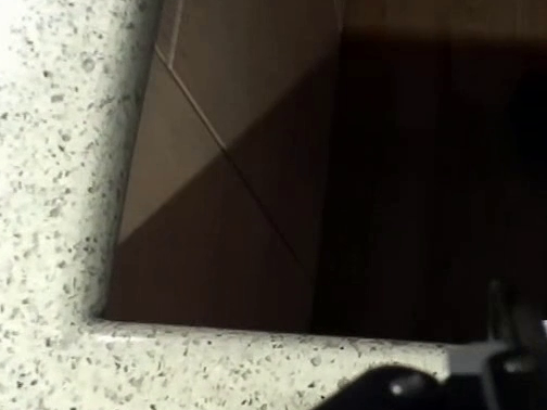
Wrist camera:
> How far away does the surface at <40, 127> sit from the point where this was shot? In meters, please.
Approx. 0.428 meters
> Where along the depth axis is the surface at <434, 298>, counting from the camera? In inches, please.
Approx. 44.7 inches
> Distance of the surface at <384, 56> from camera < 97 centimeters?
No
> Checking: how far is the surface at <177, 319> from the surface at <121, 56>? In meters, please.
Approx. 0.182 meters
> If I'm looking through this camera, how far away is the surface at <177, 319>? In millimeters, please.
Approx. 532 millimeters
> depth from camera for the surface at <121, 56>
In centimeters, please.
Approx. 42.7 centimeters
